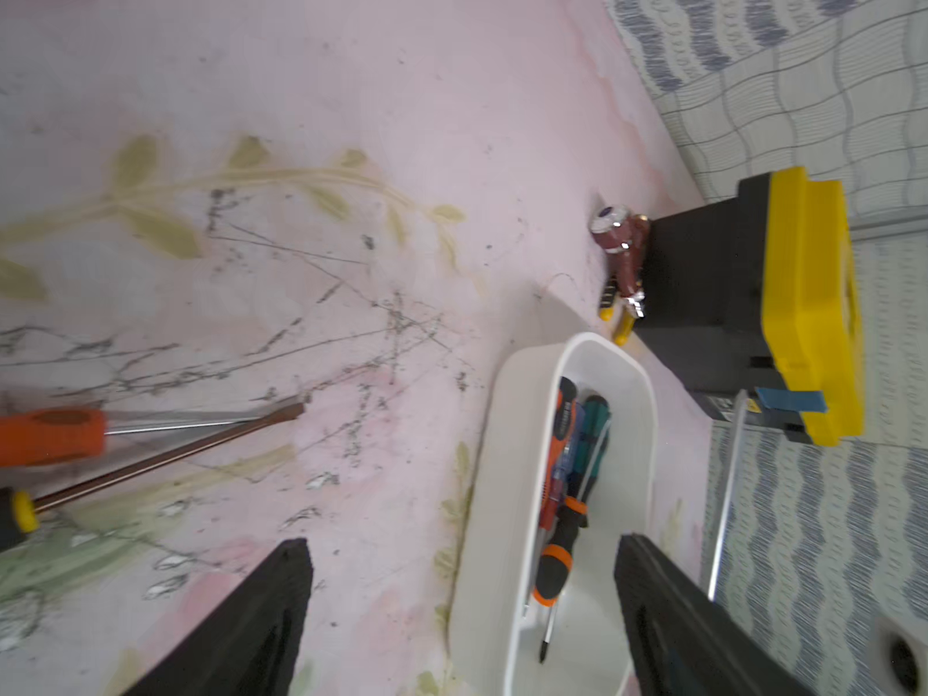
The side-to-side move that centers the gripper on the handle near (59,443) is 0.14 m left.
The white storage box near (492,639) lies roughly 0.17 m from the fingertips.
The along-axis distance from the fingertips to the handle near (59,443) works out to 0.04 m.
